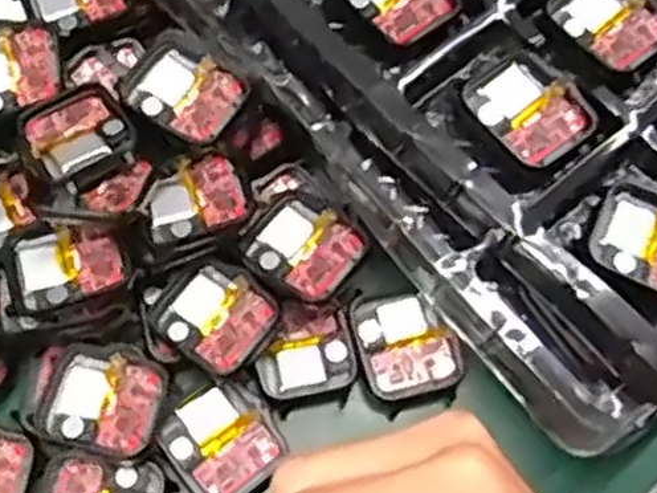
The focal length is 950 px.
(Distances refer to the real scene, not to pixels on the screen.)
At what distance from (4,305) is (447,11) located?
0.633ft

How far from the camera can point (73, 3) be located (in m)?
0.38

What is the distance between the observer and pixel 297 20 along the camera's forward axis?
1.134 feet

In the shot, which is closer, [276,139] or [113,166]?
[113,166]

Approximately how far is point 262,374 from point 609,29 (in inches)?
7.20

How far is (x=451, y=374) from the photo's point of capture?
1.175ft

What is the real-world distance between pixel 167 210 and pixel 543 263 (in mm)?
135

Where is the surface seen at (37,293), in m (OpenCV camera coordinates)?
(-0.102, 0.016, 0.330)

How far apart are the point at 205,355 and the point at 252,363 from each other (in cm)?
1.7

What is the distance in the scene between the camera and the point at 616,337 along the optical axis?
1.013 ft

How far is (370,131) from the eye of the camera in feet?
1.12

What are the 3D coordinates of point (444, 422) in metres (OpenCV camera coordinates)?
(0.035, 0.053, 0.291)

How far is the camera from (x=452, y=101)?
1.127 feet

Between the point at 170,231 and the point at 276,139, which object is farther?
the point at 276,139

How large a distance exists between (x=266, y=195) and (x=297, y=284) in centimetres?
4.3

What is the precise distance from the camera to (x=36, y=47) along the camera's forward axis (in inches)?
14.37

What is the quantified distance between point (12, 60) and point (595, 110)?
22.0 cm

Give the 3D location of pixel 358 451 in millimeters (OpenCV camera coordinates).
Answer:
(9, 62, 292)

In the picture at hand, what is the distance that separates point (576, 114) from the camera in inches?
13.52

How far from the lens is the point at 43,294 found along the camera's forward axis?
0.33 meters
